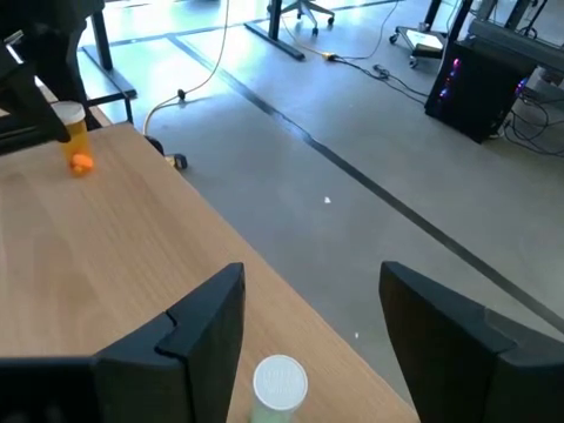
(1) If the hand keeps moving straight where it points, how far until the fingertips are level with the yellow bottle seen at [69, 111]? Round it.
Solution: 23 cm.
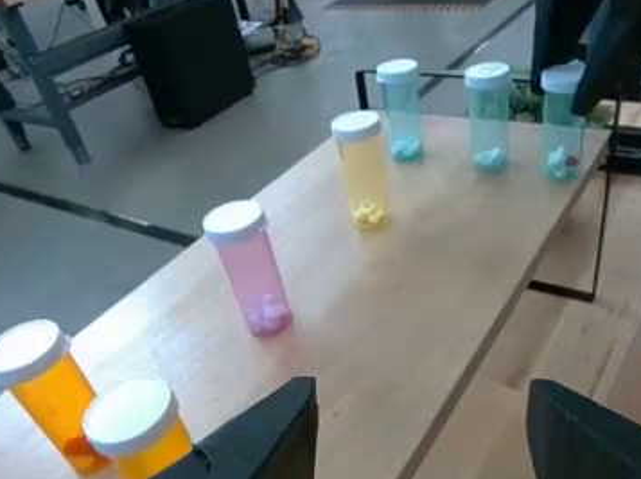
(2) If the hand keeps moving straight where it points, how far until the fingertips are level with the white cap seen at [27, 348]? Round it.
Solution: 8 cm.
